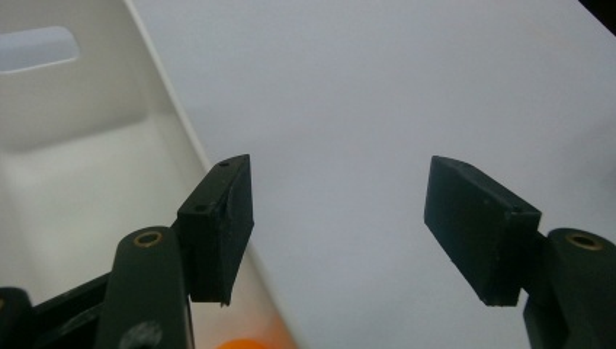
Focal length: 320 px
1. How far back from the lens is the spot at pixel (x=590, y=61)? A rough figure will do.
39 centimeters.
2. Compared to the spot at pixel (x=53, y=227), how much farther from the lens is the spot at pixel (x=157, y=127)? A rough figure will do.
4 centimeters.
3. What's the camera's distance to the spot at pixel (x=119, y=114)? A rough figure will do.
21 centimeters.
